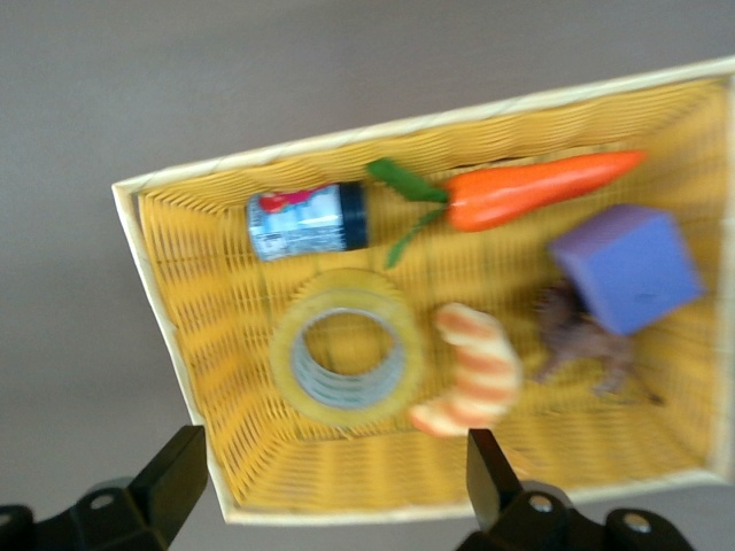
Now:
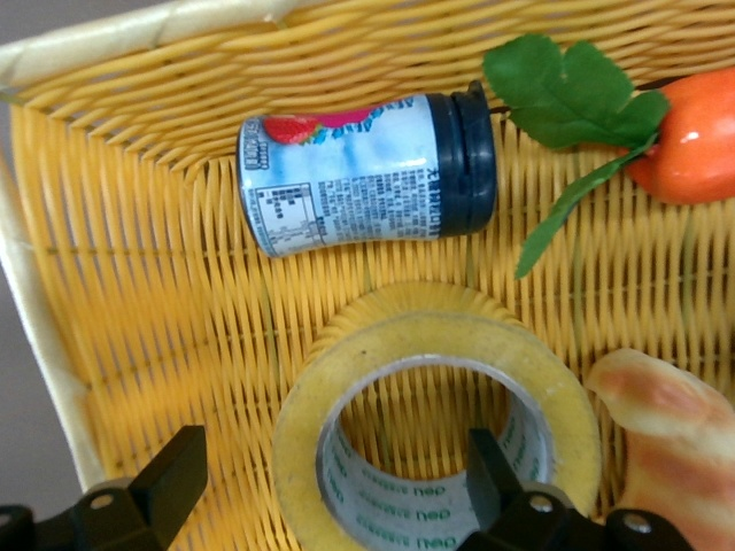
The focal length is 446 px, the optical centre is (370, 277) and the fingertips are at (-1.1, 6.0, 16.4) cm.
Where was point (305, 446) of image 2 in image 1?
[285, 352]
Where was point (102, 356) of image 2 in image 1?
[182, 312]
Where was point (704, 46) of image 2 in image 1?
[476, 156]
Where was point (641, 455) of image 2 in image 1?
[456, 355]
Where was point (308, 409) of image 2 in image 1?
[285, 334]
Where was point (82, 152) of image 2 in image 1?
[168, 212]
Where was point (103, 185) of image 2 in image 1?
[178, 227]
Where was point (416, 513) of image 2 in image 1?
[344, 389]
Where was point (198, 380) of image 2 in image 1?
[225, 323]
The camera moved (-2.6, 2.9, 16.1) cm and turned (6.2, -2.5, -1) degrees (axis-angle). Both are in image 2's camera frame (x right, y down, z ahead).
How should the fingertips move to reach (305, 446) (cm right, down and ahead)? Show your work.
Same point in image 1: (285, 352)
Lens distortion: small
Without the rotation = (285, 352) rotated by (-6.2, 2.5, 1) degrees = (301, 401)
Disparity in y = 401 - 446 = -45 px
Pixels from centre = 401 - 277 = 124 px
Depth = (focal length * move down - pixels from centre * move ahead) / disparity = (446 * 2.9 - 124 * 16.1) / (-45) = (1293.4 - 1996.4) / (-45) = -703 / (-45) = 15.6 cm
Right of the camera = (x - centre x) * depth / focal length = (305 - 370) * 15.6 / 446 = -2.3 cm
Down from the camera = (y - centre y) * depth / focal length = (446 - 277) * 15.6 / 446 = 5.9 cm
From the fingertips = (right, down, depth) - fingertips = (-2.3, 5.9, 15.6) - (-1.1, 6.0, 16.4) = (-1.2, -0.1, -0.8) cm
If I closed now, would that point be between the fingertips? yes
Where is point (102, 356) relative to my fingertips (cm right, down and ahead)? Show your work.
Same point in image 1: (182, 312)
Lens distortion: small
Without the rotation = (182, 312) rotated by (-6.2, 2.5, 1) degrees = (201, 357)
Disparity in x = 201 - 102 = 99 px
Pixels from centre = 201 - 370 = -169 px
Depth = (focal length * move right - pixels from centre * move ahead) / disparity = (446 * (-2.6) - (-169) * 16.1) / 99 = (-1159.6 - (-2720.9)) / 99 = 1561.3 / 99 = 15.8 cm
Right of the camera = (x - centre x) * depth / focal length = (102 - 370) * 15.8 / 446 = -9.5 cm
Down from the camera = (y - centre y) * depth / focal length = (356 - 277) * 15.8 / 446 = 2.8 cm
From the fingertips = (right, down, depth) - fingertips = (-9.5, 2.8, 15.8) - (-1.1, 6.0, 16.4) = (-8.4, -3.2, -0.6) cm
If I closed now, would that point be between the fingertips? no
